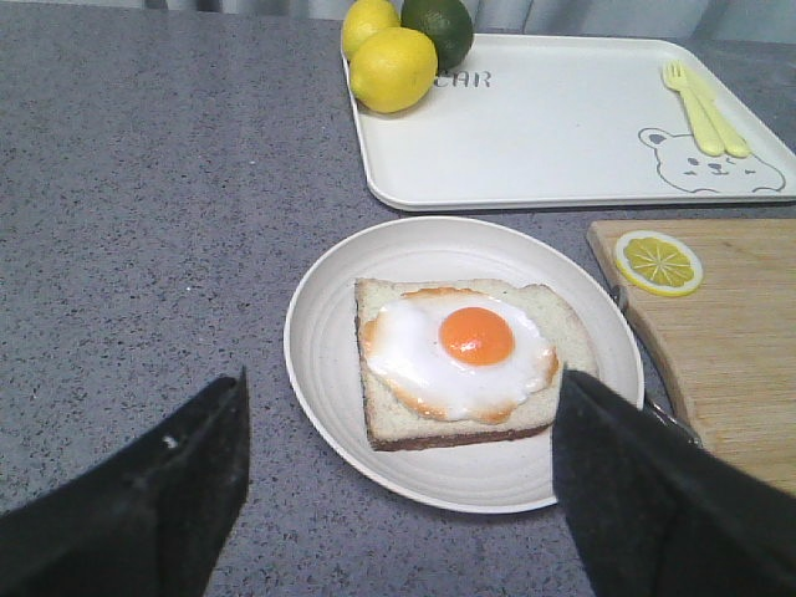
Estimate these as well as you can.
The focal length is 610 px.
From the viewpoint of this photo, the top bread slice is 0.306 metres away.
The width of the top bread slice is 0.134 metres.
The real-world distance between the lime located at (x=445, y=34) and the cutting board located at (x=719, y=342) is approximately 0.347 metres.
Checking the lime located at (x=445, y=34) against the cutting board, the one with less depth is the cutting board.
